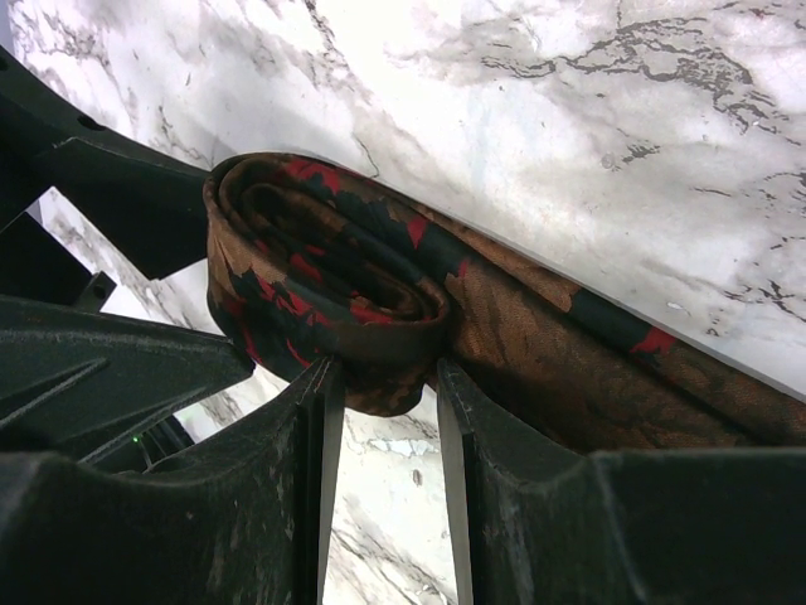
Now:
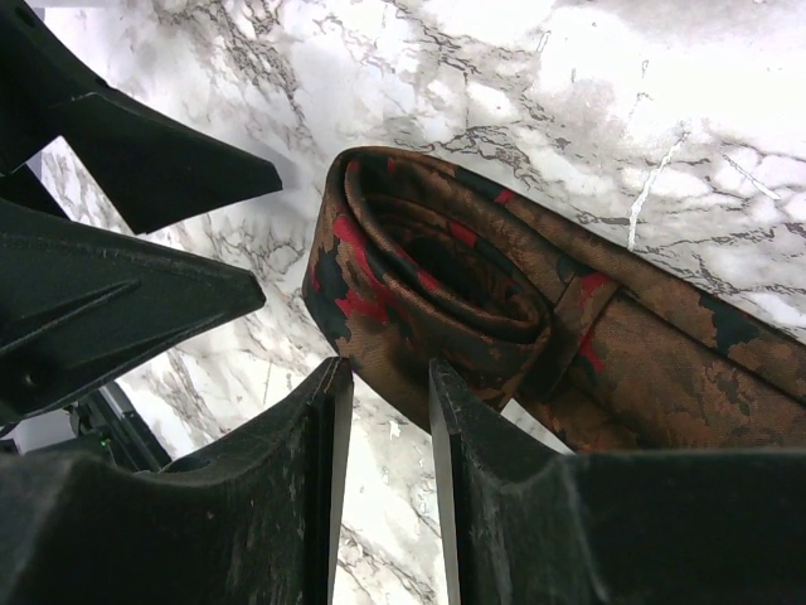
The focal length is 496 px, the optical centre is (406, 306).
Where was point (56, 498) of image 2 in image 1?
on the gripper
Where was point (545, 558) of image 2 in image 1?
on the gripper
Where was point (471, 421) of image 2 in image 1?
on the gripper
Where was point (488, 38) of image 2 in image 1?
out of view
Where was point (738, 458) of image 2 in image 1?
on the gripper
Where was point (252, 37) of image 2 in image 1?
out of view
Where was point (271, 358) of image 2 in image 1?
hidden
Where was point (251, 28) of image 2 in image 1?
out of view
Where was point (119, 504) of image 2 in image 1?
on the gripper
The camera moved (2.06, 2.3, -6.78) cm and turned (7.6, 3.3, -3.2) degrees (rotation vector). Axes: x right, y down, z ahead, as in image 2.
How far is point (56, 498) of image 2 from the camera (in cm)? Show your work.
Same point in image 1: it moves with the camera, so can't triangulate
Depth ≈ 3.1 cm
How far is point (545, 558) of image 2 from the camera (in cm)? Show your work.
Same point in image 1: it moves with the camera, so can't triangulate
Depth ≈ 3.3 cm
